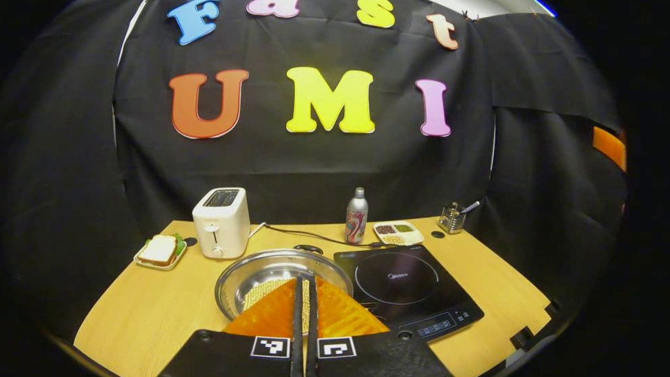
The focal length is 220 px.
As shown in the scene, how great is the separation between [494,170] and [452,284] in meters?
0.81

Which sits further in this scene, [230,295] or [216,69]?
[216,69]

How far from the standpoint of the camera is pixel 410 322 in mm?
300

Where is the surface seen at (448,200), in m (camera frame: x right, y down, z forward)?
(0.535, 0.066, 0.928)

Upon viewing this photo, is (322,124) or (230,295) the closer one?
(230,295)

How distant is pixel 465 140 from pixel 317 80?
2.380 ft

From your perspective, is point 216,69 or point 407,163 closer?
point 216,69

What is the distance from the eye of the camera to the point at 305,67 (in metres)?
0.70

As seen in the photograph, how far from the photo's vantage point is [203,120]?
0.65 metres

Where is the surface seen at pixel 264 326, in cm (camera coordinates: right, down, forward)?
(-3.1, 7.6, 8.1)

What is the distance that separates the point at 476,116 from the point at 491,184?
38.3 centimetres

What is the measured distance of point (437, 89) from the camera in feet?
2.66

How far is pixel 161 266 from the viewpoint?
0.39 meters

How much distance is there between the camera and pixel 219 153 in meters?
0.70

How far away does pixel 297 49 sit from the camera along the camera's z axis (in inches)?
26.34

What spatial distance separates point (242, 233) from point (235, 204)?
0.10 metres

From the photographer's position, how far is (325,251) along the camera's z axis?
0.59 m

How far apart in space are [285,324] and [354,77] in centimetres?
90.0

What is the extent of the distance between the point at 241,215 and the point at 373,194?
53.5 centimetres

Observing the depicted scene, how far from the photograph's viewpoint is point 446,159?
89.7cm

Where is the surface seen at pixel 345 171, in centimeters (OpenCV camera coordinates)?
(4.3, -7.4, 83.5)
